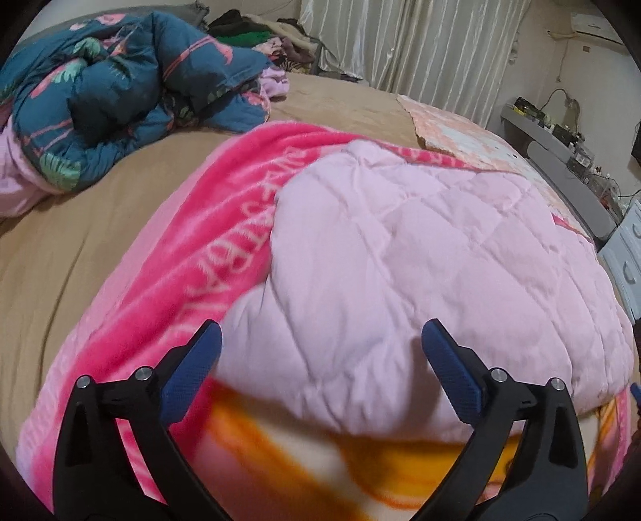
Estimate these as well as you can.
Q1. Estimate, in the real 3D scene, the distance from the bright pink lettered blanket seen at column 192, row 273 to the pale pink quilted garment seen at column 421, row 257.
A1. 186 mm

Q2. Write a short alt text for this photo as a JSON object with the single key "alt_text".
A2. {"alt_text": "Two dark gripper jaws reaching toward bedding piled on a bed in a bedroom"}

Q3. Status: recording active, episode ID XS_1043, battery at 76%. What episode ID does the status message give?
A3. The episode ID is XS_1043.

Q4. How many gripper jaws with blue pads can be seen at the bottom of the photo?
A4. Two jaws

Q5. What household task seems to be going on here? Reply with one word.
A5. Folding

